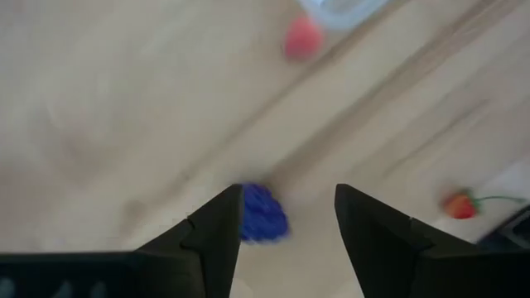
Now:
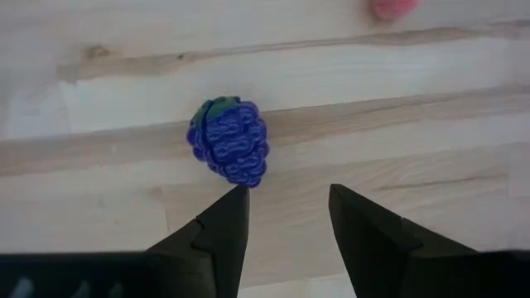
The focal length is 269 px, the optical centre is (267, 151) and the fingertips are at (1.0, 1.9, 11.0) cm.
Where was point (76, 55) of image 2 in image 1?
[122, 215]
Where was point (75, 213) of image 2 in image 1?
out of view
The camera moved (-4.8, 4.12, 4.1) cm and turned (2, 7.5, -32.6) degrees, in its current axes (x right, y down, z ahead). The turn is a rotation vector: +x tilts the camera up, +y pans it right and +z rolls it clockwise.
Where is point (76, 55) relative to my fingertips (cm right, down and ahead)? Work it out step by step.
In image 1: (122, 215)
Lens distortion: small
Corrected for the turn = (122, 215) rotated by (-2, -7.5, 32.6) degrees = (58, 123)
Parallax in y = 123 - 55 = 68 px
Pixels from centre = 123 - 151 = -28 px
Depth = (focal length × move down - pixels from centre × move ahead) / parallax = (269 × 4.12 - (-28) × 4.1) / 68 = (1108.28 - (-114.8)) / 68 = 1223.08 / 68 = 18.0 cm
Right of the camera ≈ -13.0 cm
Down from the camera ≈ -6.5 cm
Offset = (right, down, depth) - fingertips = (-13.0, -6.5, 18.0) - (1.0, 1.9, 11.0) = (-14.0, -8.4, 7.0) cm
Between the fingers? no
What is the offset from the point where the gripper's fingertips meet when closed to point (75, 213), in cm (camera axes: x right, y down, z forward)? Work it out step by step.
In image 1: out of view, so can't triangulate
Depth ≈ 20.2 cm
Right of the camera ≈ -14.6 cm
Down from the camera ≈ 4.7 cm
Offset = (right, down, depth) - fingertips = (-14.6, 4.7, 20.2) - (1.0, 1.9, 11.0) = (-15.6, 2.8, 9.2) cm
Between the fingers? no
